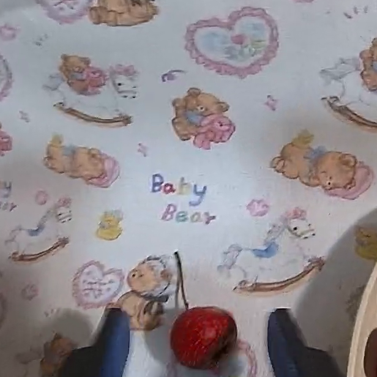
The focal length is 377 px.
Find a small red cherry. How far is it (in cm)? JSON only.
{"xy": [202, 338], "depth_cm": 13.2}
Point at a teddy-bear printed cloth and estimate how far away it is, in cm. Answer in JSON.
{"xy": [230, 84], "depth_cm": 15.1}
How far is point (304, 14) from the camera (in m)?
0.117
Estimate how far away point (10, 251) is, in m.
0.203
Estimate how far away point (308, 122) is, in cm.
15.7
